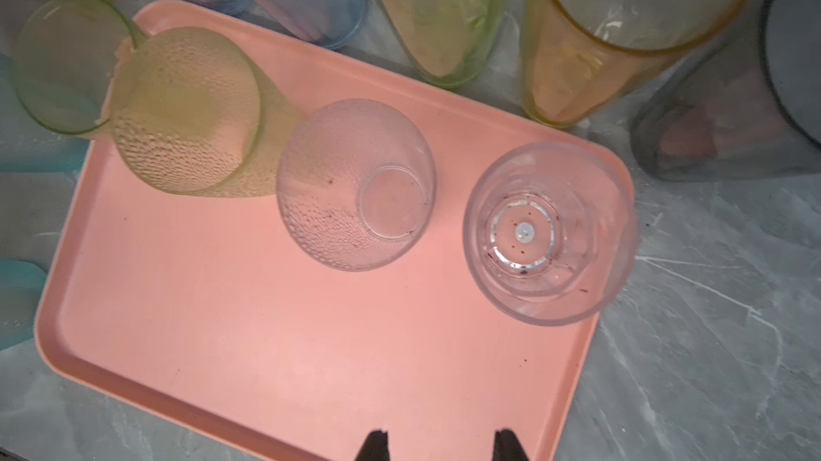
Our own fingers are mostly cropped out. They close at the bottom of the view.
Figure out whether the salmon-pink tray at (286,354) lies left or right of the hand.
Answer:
left
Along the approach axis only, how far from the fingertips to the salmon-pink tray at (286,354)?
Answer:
6.1 inches
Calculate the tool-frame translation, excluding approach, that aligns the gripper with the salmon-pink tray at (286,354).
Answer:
4.8 inches to the left, then 4.5 inches down
